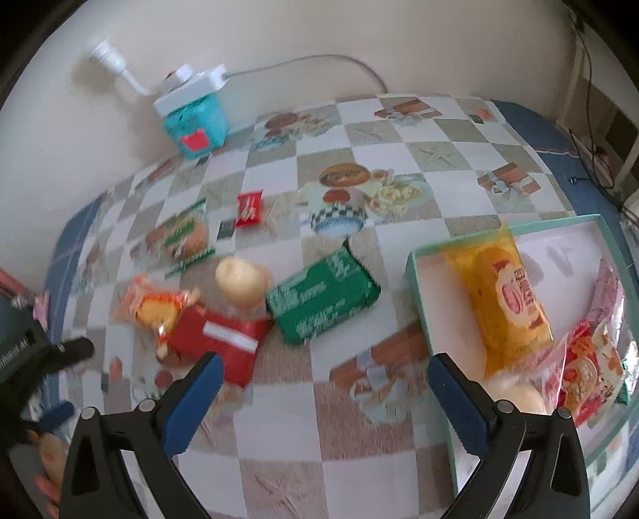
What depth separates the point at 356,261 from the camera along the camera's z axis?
0.174m

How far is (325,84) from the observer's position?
0.303 meters

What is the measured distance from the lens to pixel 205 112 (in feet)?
0.839

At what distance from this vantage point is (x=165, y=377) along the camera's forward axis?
18.2 cm

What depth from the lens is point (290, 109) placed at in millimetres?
325

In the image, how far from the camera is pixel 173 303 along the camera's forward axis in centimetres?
18.0

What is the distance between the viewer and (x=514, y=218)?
0.192m

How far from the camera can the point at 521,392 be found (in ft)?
0.326

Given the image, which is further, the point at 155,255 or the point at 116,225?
the point at 116,225

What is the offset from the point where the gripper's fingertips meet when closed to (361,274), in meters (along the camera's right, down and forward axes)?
(0.025, -0.041, 0.039)

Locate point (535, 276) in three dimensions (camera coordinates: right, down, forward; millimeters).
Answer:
(194, -4, 163)

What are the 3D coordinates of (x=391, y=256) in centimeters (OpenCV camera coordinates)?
(5.6, -2.1, 19.7)

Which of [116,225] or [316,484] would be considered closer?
[316,484]

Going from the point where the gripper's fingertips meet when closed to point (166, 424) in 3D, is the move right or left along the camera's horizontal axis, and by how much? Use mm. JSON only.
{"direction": "left", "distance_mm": 50}

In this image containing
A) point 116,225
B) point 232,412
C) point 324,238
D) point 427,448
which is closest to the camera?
point 427,448

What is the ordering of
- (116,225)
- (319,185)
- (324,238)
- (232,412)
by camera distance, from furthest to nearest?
(116,225) > (319,185) > (324,238) > (232,412)

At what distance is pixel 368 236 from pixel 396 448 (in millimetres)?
170

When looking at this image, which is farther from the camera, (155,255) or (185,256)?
(155,255)

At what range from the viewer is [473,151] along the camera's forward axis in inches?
9.28

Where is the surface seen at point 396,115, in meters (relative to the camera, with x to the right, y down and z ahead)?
(0.105, -0.240, 0.284)

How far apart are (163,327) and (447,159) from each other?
33.6 centimetres

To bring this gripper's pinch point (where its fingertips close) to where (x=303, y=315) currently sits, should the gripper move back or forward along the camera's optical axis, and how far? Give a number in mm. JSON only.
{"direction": "forward", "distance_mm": 33}

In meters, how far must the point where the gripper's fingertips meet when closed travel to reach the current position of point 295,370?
0.056

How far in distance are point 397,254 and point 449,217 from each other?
0.068 m

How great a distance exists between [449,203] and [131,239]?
1.329 ft

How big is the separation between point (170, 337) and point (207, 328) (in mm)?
39

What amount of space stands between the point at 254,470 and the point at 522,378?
0.638 feet
